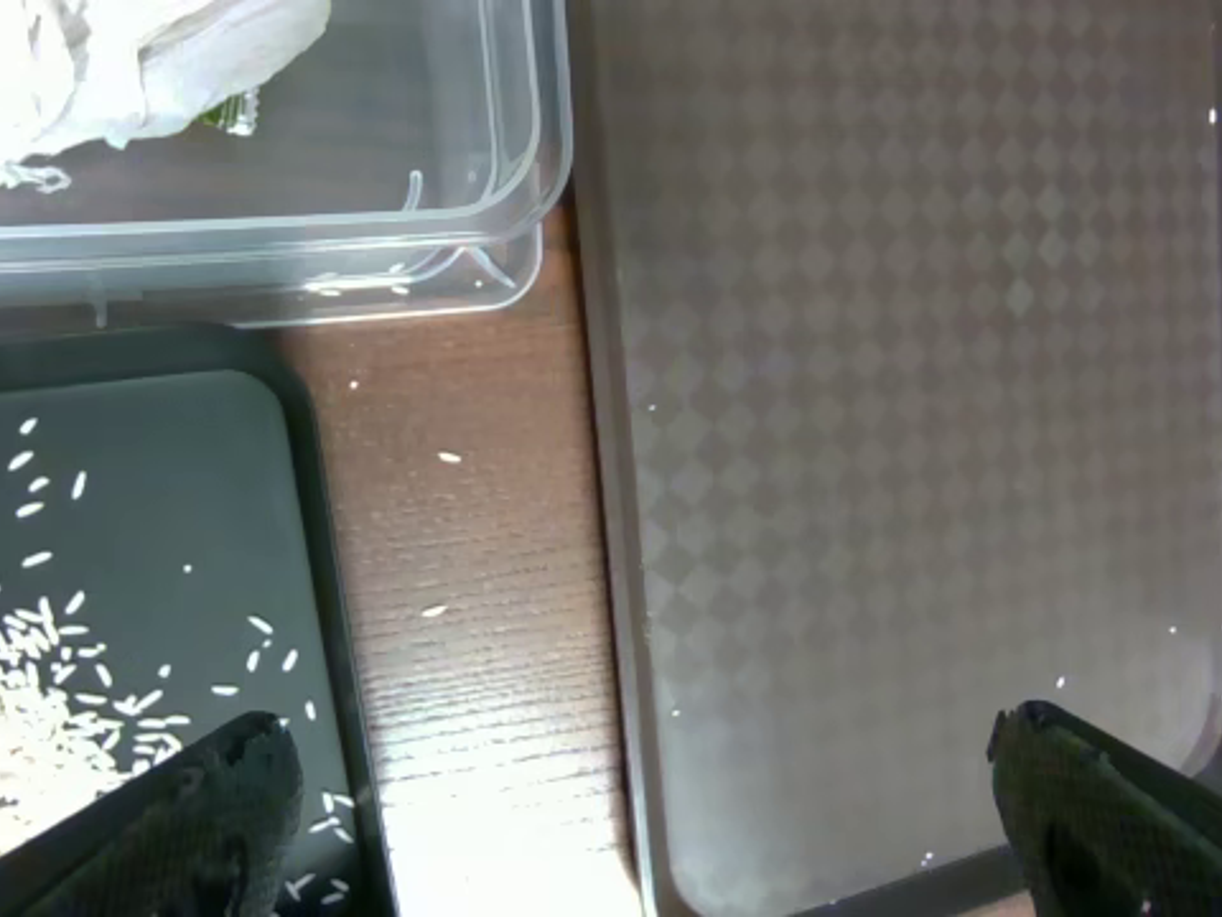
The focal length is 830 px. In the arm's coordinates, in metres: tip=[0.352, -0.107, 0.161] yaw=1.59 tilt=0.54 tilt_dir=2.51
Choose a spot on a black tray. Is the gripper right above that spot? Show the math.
Black tray: pixel (169, 408)
Where the gripper would land: (448, 550)
Gap right in the image ≈ -0.076 m
Gap up in the image ≈ 0.041 m
Image right, in the arm's axes = (cos(yaw), sin(yaw)) = (cos(1.59), sin(1.59)) = (-0.019, 1.000)
Image up, in the arm's axes = (-sin(yaw), cos(yaw)) = (-1.000, -0.019)
Move = gap right · image right + gap up · image up = -0.076 · (-0.019, 1.000) + 0.041 · (-1.000, -0.019) = (-0.040, -0.077) m
Target = tip + move = (0.352, -0.107) + (-0.040, -0.077) = (0.312, -0.184) m
Distance to move = √((-0.040)² + (-0.077)²) = 0.087 m
Lined up (within 0.02 m)? 0.087 ≥ 0.02, so no
